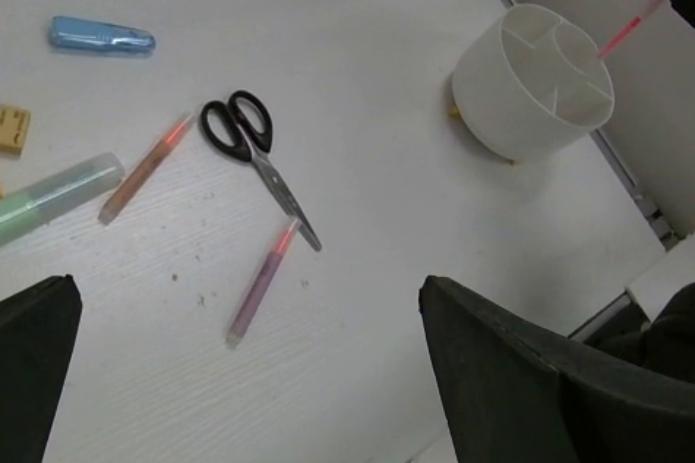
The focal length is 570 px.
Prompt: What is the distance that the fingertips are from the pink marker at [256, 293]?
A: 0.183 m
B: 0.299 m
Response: B

